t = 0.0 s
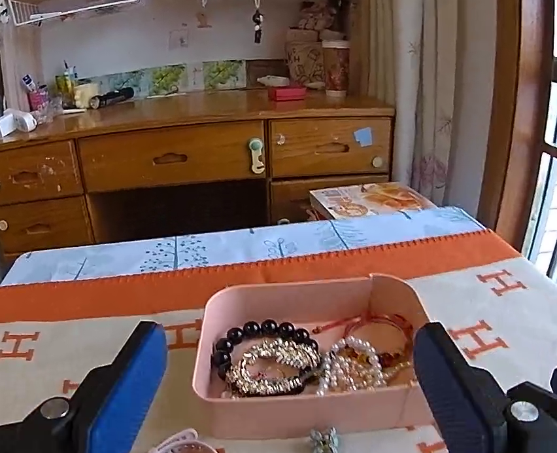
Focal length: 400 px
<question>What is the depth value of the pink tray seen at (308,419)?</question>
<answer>Close to 245 mm.</answer>
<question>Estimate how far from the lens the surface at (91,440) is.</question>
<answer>Approximately 67 mm.</answer>
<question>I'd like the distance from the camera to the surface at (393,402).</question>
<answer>Roughly 241 mm.</answer>
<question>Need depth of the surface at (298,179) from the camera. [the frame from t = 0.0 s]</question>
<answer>1057 mm from the camera.</answer>
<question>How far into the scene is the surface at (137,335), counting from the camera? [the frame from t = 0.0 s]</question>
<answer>Somewhere near 106 mm.</answer>
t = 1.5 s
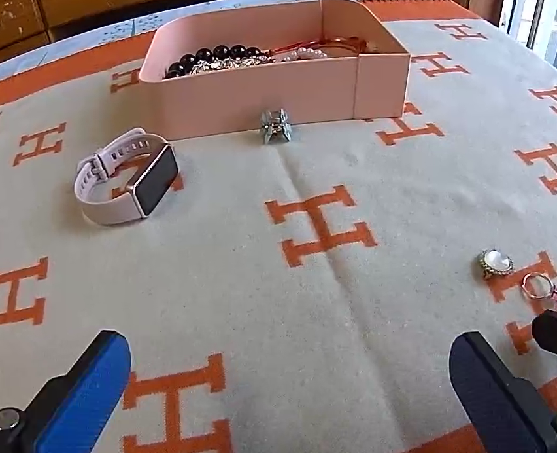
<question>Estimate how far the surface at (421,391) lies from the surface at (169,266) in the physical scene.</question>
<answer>It's about 131 mm.</answer>
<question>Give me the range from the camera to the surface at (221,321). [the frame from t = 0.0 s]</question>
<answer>Maybe 343 mm.</answer>
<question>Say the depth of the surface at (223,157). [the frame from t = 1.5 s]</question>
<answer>248 mm from the camera.</answer>
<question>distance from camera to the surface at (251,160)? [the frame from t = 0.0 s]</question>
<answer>Close to 1021 mm.</answer>
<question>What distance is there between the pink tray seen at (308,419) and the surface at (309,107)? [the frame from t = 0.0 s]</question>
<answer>It comes to 886 mm.</answer>
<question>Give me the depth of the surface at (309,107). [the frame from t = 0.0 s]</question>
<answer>Looks like 1013 mm.</answer>
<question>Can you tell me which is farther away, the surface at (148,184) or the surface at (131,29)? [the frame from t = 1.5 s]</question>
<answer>The surface at (131,29), by depth.</answer>
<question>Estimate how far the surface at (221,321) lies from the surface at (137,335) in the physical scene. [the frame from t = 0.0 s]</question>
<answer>Around 243 mm, point to point.</answer>
